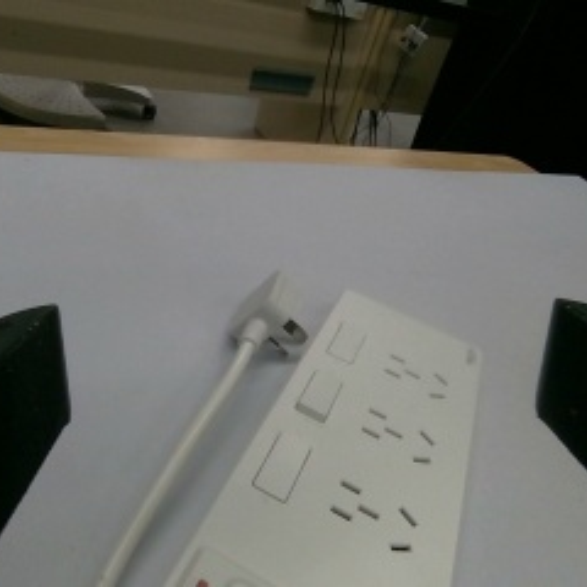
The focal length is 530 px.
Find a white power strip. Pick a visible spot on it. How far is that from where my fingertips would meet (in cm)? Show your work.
Where the fingertips would meet: pixel (292, 329), depth ≈ 11.4 cm
White power strip: pixel (336, 512), depth ≈ 19.3 cm
Ahead = object depth - fingertip depth = 19.3 - 11.4 = 7.9 cm
Right of the fingertips ≈ 2.3 cm
Down from the fingertips ≈ 7.2 cm
Straight-line distance = √(ahead² + right² + down²) = √(7.9² + 2.3² + 7.2²) = 10.9 cm
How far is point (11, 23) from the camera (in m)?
1.280
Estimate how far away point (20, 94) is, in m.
1.785
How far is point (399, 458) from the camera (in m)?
0.220
